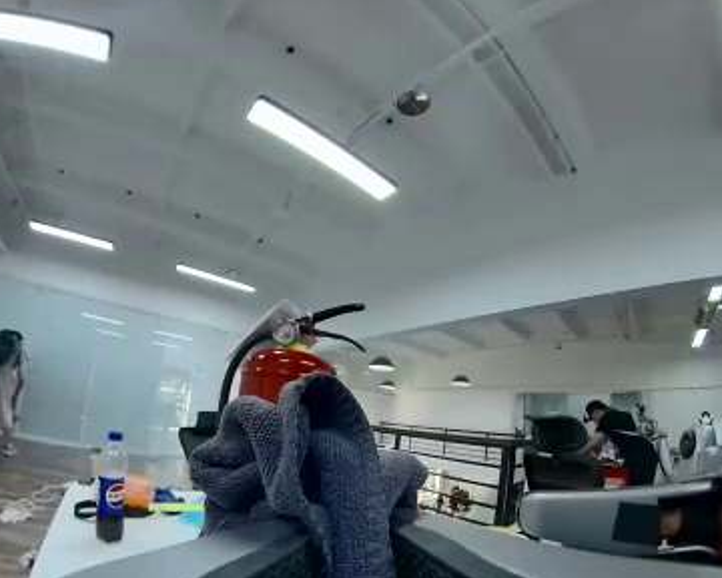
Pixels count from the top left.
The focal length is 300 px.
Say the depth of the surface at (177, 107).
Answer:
110.7in
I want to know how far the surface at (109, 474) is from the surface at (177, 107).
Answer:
141.6in
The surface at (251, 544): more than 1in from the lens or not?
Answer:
yep
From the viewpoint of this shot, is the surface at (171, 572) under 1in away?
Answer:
nope
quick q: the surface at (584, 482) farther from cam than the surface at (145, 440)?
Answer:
nope
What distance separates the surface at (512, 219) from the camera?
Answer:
120.5in
